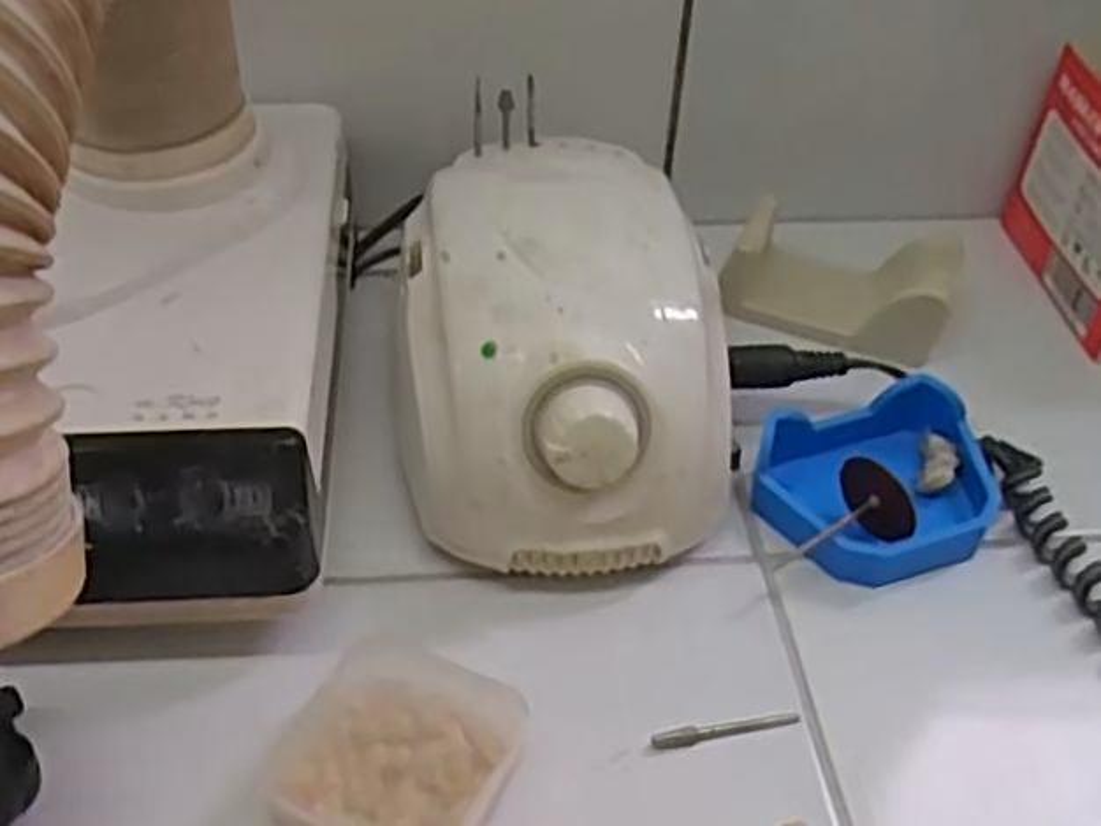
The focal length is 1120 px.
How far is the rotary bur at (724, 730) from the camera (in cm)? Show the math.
Endpoints: (650, 741), (800, 717)
Real size ≈ 4.3 cm
Size in pixels = √((800 − 650)² + (741 − 717)²) = 152 px
Depth = focal length × real size / size in pixels = 1120 × 4.3 / 152 = 31.7 cm
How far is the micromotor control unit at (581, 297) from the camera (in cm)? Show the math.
Endpoints: (530, 78), (530, 576)
Real size ≈ 16.6 cm
Size in pixels = 576 − 78 = 498 px
Depth = focal length × real size / size in pixels = 1120 × 16.6 / 498 = 37.3 cm
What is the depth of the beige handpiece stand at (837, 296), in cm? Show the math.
Endpoints: (731, 251), (951, 310)
Real size ≈ 9.1 cm
Size in pixels = √((951 − 731)² + (310 − 251)²) = 228 px
Depth = focal length × real size / size in pixels = 1120 × 9.1 / 228 = 44.7 cm
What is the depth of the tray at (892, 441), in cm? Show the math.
Endpoints: (752, 508), (980, 445)
Real size ≈ 7.9 cm
Size in pixels = √((980 − 752)² + (508 − 445)²) = 237 px
Depth = focal length × real size / size in pixels = 1120 × 7.9 / 237 = 37.3 cm
